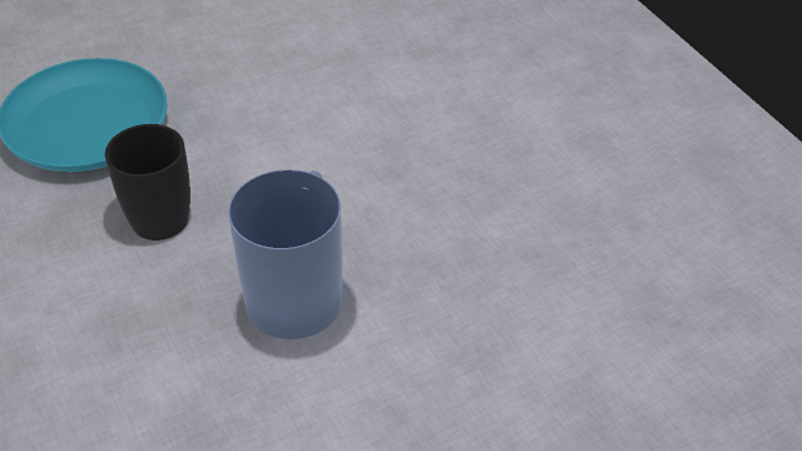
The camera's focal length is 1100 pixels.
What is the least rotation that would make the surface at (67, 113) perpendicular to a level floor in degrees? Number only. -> 90
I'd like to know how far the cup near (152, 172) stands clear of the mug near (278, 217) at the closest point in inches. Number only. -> 2.9
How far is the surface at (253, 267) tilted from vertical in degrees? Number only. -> 1
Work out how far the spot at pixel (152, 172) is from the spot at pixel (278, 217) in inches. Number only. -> 5.4
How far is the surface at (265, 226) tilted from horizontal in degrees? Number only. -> 89
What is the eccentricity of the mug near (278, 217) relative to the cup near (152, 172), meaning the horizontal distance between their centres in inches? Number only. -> 5.7
